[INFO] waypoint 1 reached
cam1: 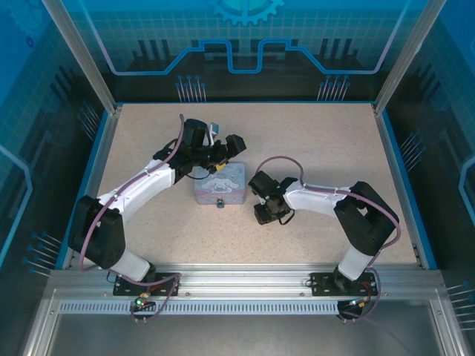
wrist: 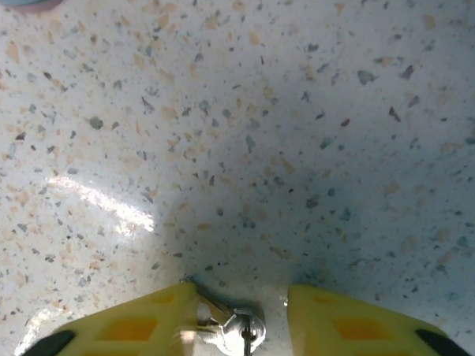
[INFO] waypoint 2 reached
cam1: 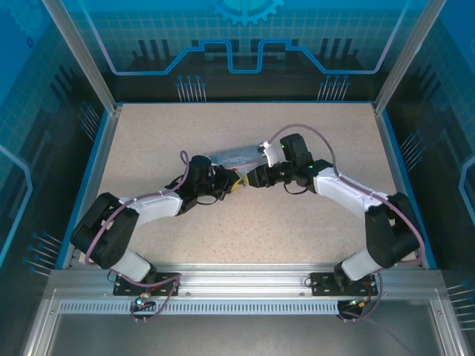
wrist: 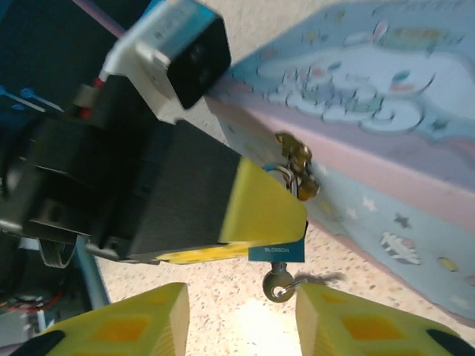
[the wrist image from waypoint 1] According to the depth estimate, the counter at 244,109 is 8 cm from the camera.
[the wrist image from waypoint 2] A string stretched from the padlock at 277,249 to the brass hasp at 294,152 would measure 4 cm.
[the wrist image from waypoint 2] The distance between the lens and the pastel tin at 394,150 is 10 cm.
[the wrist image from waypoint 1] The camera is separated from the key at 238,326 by 9 cm.
